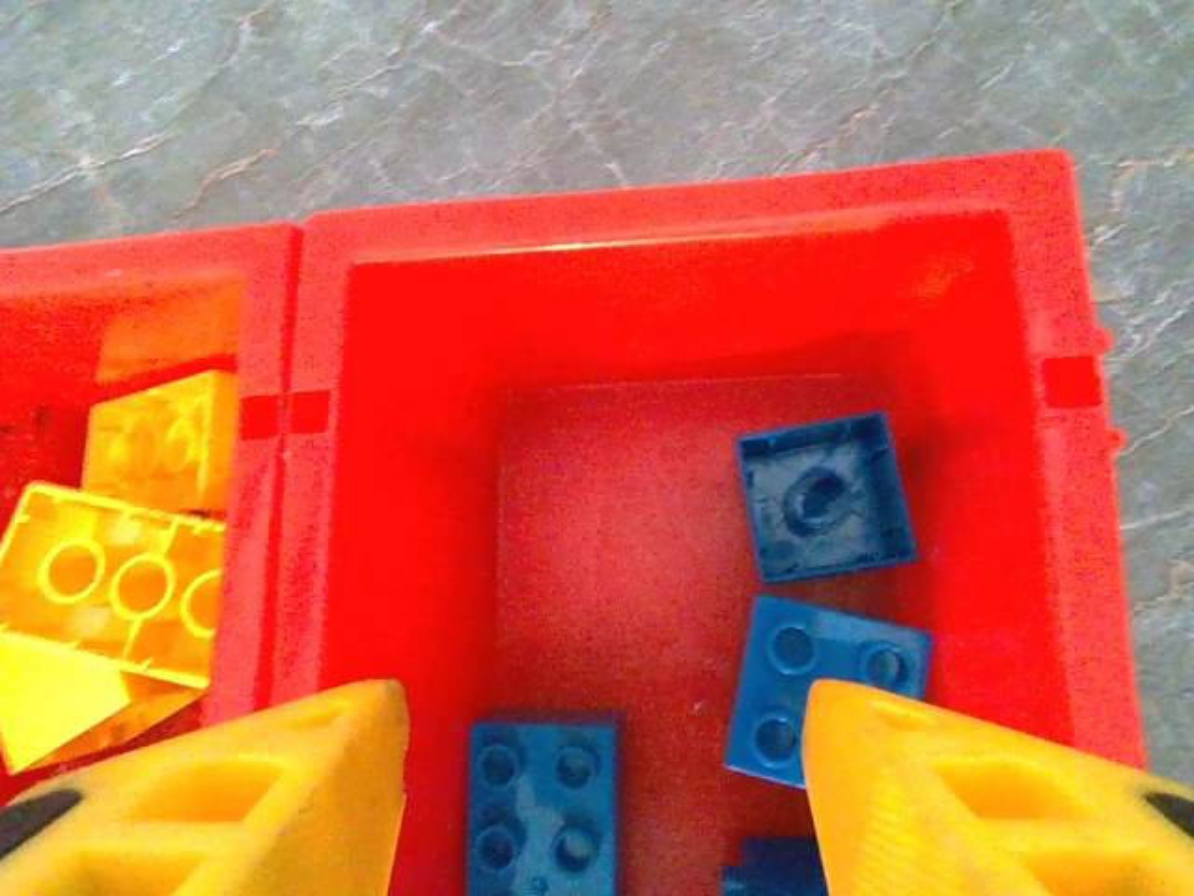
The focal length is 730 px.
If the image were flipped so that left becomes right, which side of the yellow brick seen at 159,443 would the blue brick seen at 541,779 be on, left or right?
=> Left.
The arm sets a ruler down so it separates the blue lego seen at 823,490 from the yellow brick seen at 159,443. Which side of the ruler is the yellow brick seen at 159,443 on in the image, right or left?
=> Left.
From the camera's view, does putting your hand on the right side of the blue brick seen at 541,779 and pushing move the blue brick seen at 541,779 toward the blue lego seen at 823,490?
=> No.
